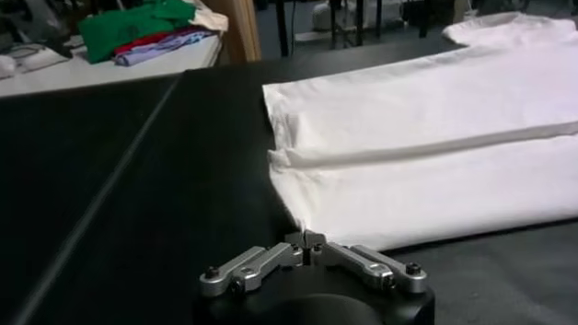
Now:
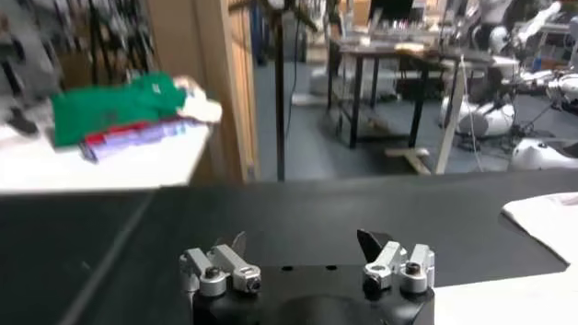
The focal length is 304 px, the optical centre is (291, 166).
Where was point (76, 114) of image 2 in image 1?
[102, 32]
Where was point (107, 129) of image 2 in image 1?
[131, 41]
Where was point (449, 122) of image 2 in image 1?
hidden
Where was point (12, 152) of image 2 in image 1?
[55, 68]
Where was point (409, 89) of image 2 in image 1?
[415, 15]
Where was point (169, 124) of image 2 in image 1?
[184, 34]
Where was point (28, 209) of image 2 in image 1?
[87, 94]
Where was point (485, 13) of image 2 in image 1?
out of view
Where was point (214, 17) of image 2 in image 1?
out of view
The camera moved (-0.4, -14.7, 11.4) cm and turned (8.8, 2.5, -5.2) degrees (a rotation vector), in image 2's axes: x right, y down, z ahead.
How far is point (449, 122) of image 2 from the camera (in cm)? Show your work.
Same point in image 1: hidden, so can't triangulate
Depth ≈ 160.7 cm
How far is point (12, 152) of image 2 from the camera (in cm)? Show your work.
Same point in image 1: (55, 68)
Lens distortion: small
With the camera's turn undone = (55, 68) rotated by (-8.8, -2.5, 5.2) degrees = (52, 94)
Disparity in y = 94 - 152 = -58 px
Pixels from centre = 94 - 166 = -72 px
Depth = (focal length * move down - pixels from centre * move ahead) / disparity = (304 * (-14.7) - (-72) * 11.4) / (-58) = (-4468.8 - (-820.8)) / (-58) = -3648 / (-58) = 62.9 cm
